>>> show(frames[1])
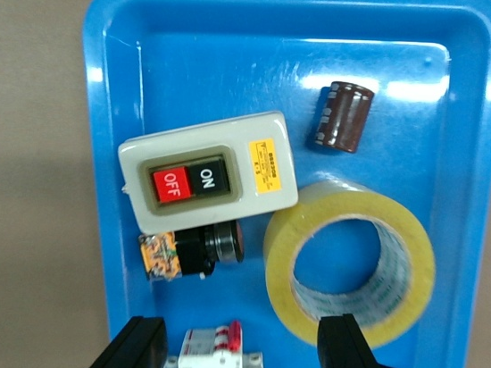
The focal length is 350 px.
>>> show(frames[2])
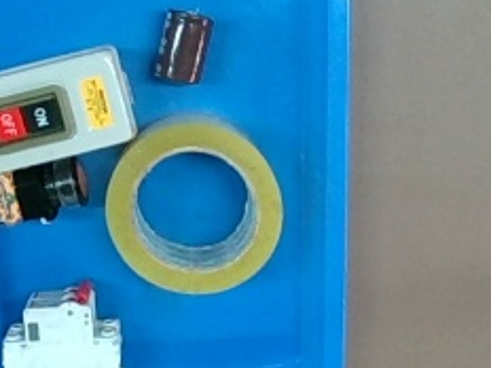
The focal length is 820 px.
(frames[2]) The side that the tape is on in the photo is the left.
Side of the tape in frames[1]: right.
